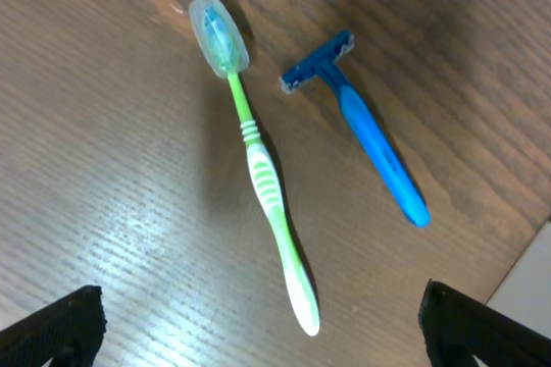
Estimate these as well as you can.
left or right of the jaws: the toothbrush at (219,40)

Left.

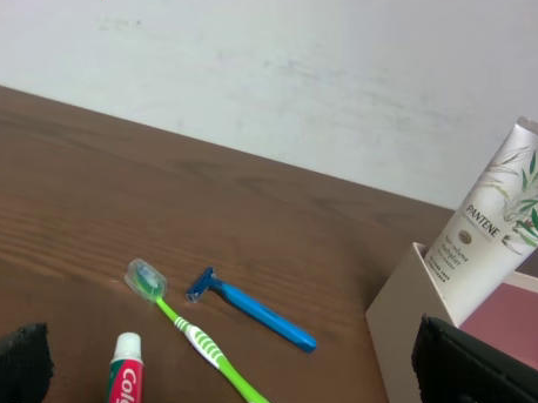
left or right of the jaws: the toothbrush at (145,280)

Left.

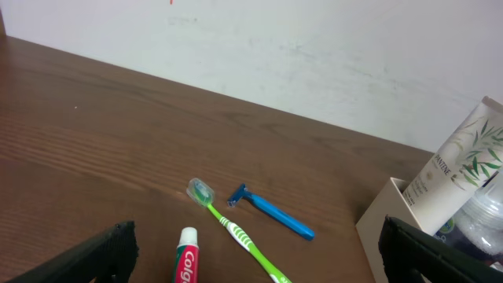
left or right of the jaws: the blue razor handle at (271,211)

Right.

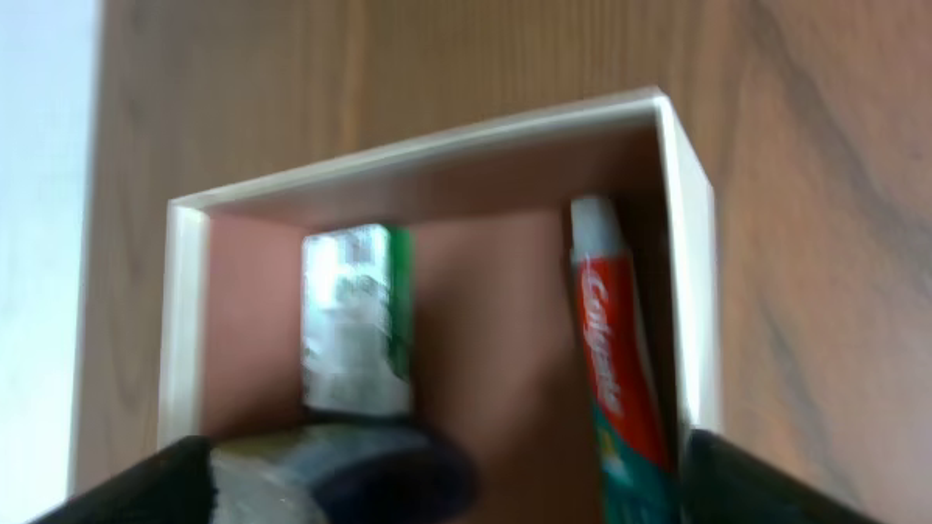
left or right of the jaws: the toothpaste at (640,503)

Right.

